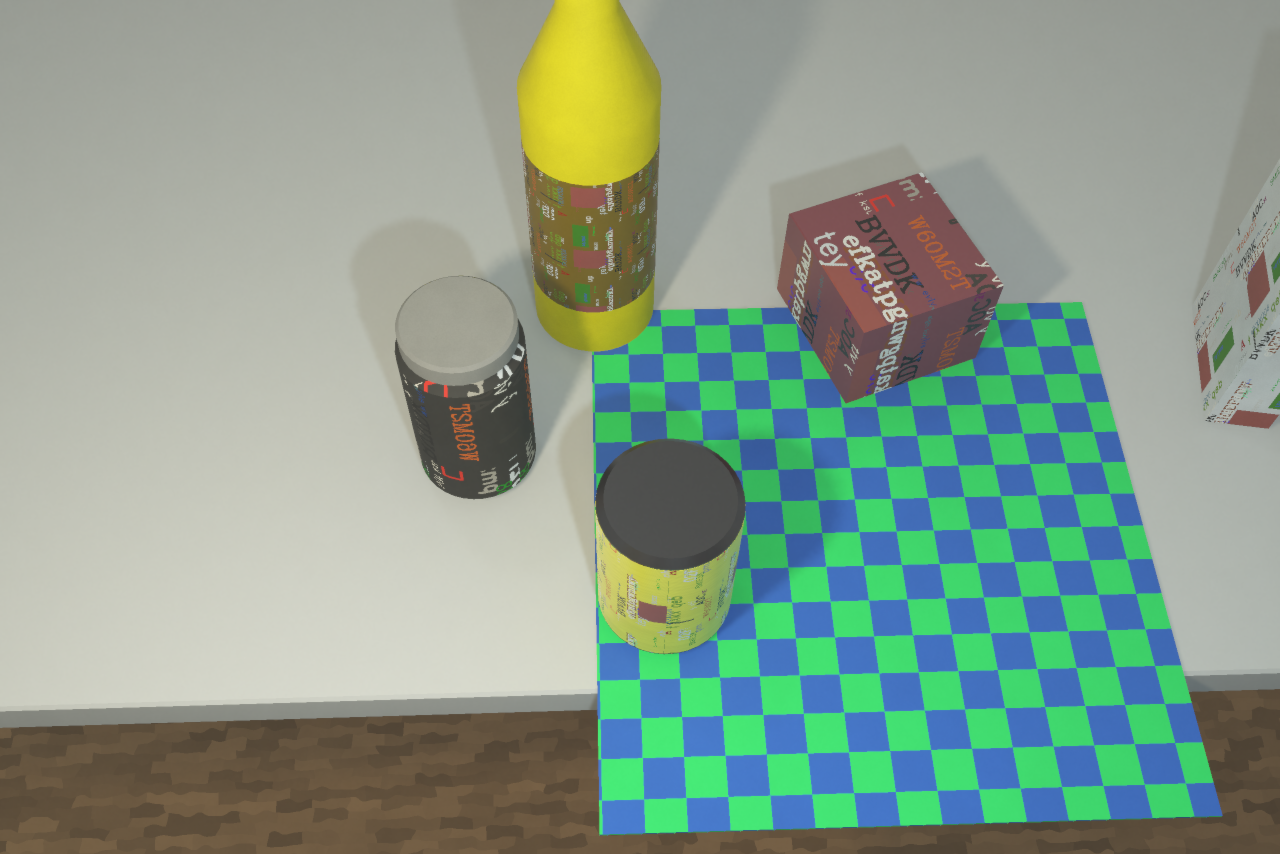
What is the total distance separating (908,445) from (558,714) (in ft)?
3.18

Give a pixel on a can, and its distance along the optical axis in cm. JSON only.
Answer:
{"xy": [667, 544], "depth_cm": 62.5}

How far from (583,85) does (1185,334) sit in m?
0.44

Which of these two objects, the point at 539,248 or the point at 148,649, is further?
the point at 539,248

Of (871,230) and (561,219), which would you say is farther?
(871,230)

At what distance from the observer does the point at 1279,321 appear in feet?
2.35

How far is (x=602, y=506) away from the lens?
63.6cm

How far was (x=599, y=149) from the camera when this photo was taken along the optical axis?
673 mm

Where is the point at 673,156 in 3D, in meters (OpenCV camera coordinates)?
(0.023, -0.190, 0.916)

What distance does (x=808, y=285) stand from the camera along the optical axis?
796 millimetres

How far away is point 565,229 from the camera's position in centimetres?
72.9

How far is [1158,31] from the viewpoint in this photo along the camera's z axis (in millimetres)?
993

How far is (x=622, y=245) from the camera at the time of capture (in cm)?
74.3

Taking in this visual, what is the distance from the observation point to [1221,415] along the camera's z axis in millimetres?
793

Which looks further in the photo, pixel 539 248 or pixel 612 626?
pixel 539 248

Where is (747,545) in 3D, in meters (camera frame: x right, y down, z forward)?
(0.062, 0.068, 0.749)

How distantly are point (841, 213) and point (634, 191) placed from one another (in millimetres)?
146

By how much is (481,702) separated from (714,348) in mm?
266
